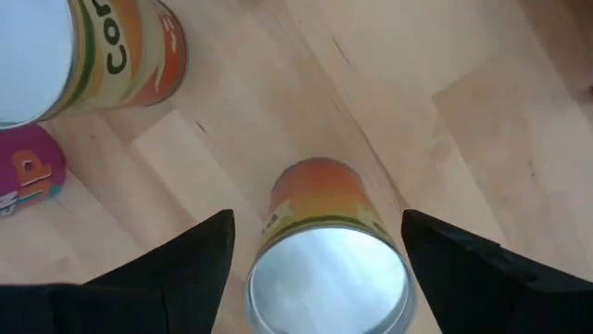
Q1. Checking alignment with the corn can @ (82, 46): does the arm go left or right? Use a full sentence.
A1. With respect to the fingers, the corn can @ (82, 46) is located on the left.

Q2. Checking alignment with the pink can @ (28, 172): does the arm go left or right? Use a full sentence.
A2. With respect to the fingers, the pink can @ (28, 172) is located on the left.

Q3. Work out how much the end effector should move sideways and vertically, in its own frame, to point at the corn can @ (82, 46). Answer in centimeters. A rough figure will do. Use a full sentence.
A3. Aligning the claw with the corn can @ (82, 46) in gripper coordinates takes 8 cm to the left and 6 cm up.

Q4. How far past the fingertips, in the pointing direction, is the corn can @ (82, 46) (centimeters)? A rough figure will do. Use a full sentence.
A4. Along where the gripper points, the separation between its tips and the corn can @ (82, 46) is 1 cm.

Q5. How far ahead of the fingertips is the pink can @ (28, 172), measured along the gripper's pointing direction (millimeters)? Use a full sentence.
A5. The approach-axis offset between the TCP and the pink can @ (28, 172) is 74 mm.

